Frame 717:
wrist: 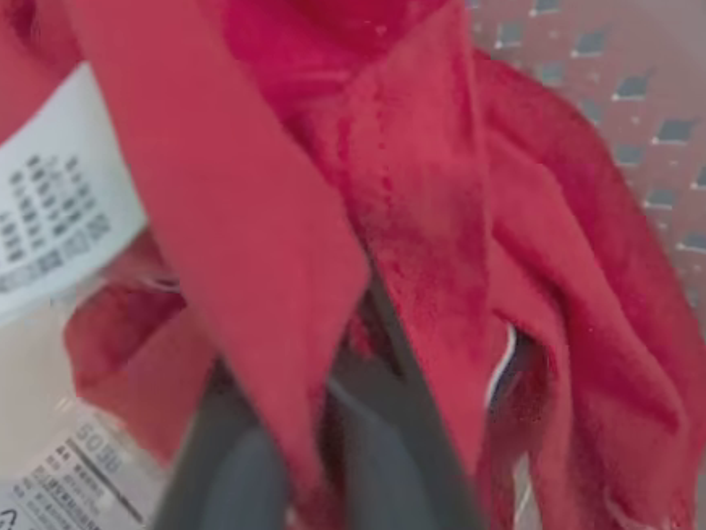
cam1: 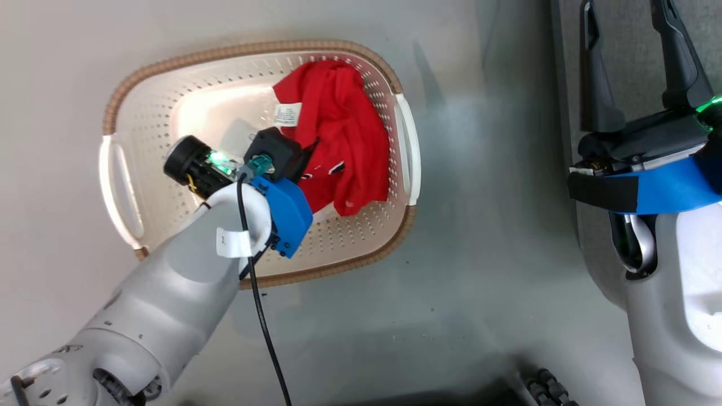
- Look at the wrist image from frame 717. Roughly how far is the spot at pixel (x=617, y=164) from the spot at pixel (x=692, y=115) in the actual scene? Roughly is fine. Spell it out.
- two centimetres
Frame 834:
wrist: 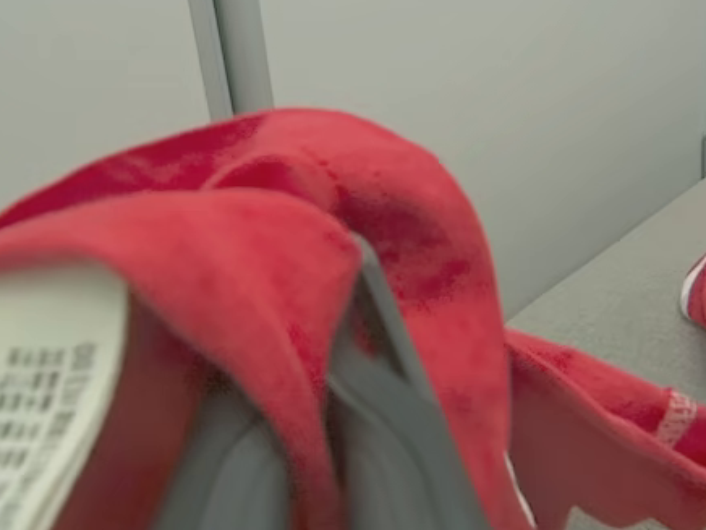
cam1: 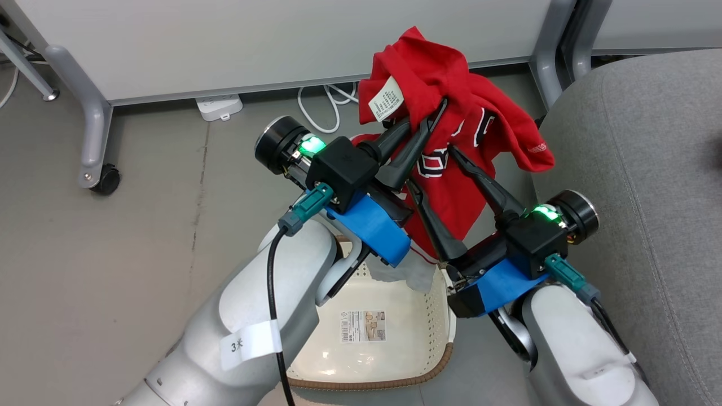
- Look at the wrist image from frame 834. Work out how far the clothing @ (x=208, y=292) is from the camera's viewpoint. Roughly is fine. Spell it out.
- seven centimetres
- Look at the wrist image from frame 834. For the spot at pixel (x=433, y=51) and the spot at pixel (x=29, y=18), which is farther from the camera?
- the spot at pixel (x=433, y=51)
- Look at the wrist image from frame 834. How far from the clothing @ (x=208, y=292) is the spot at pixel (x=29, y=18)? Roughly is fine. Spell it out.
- fifty-seven centimetres
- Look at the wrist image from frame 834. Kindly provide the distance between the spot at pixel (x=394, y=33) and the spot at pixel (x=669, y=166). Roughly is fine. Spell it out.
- seventy-nine centimetres
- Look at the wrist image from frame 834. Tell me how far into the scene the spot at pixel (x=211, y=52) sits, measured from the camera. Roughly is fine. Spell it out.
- sixty-nine centimetres
